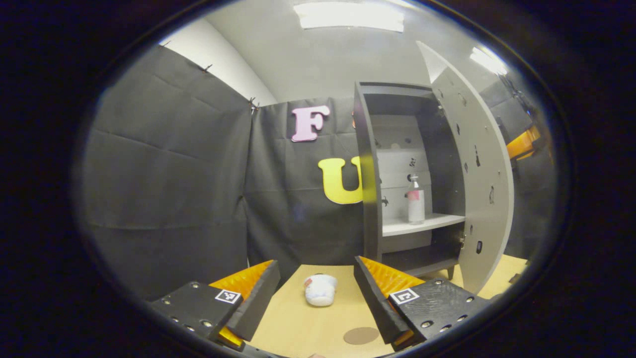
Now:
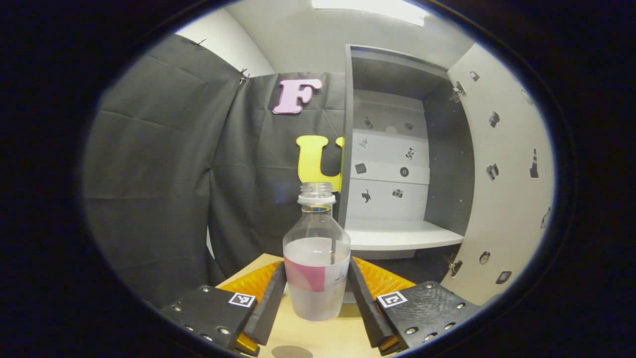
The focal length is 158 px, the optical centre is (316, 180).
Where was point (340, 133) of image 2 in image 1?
[354, 153]
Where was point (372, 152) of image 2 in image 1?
[384, 166]
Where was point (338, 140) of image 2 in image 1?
[353, 160]
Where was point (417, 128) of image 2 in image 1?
[414, 141]
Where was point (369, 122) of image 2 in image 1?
[377, 143]
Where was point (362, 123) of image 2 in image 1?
[373, 145]
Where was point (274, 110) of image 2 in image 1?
[293, 139]
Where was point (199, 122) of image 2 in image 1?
[226, 153]
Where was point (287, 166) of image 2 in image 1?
[314, 187]
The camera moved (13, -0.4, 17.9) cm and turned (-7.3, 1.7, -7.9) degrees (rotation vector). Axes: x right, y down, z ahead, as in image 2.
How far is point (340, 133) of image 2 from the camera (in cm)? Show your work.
Match in image 1: (354, 153)
Lens distortion: too large to triangulate
Depth by eye ≈ 89.6 cm
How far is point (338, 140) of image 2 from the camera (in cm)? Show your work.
Match in image 1: (353, 160)
Lens distortion: too large to triangulate
Depth by eye ≈ 87.9 cm
